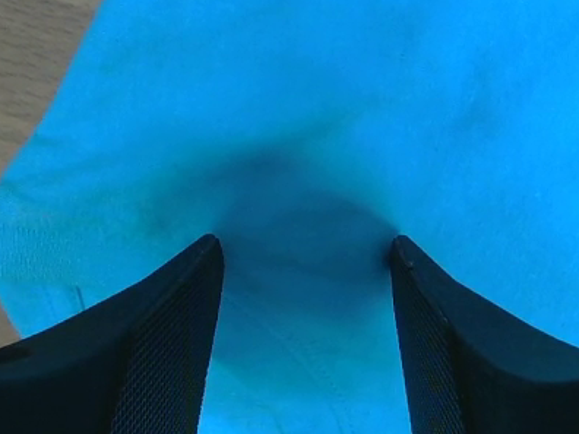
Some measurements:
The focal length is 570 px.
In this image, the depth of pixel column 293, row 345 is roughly 16.5 centimeters.
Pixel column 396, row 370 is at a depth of 16.5 centimeters.
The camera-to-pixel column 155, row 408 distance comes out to 9.6 centimeters.
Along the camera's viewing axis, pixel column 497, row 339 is 8.1 centimeters out.
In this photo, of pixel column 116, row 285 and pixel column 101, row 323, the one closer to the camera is pixel column 101, row 323.
